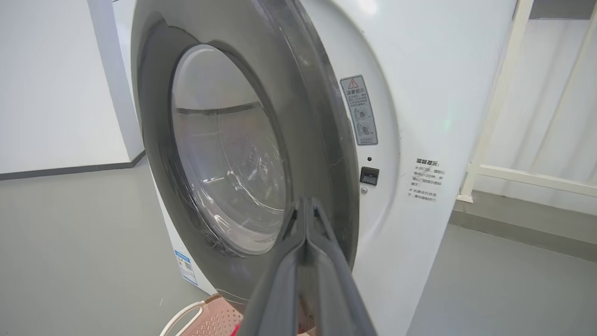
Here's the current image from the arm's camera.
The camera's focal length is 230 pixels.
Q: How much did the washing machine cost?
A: The photo can't show what the washing machine cost.
Q: Are the camera and point column 448, row 26 more than 9.6 cm apart? Format: JSON
A: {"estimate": true}
Q: What distance is the latch socket at pixel column 368, row 175 from the camera at? Measure in centimeters. Format: JSON
A: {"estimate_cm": 29.2}
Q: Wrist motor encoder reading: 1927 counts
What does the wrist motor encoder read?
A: 1927 counts
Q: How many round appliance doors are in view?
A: Just one
Q: What is the true 3D distance from point column 246, row 55 to the latch socket at pixel column 368, row 175? Measure in centimeters. Format: JSON
A: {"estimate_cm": 19.9}
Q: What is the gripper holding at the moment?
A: Nothing that can be seen
Q: distance from camera to point column 373, row 55? Measure in centimeters. Format: JSON
A: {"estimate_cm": 23.0}
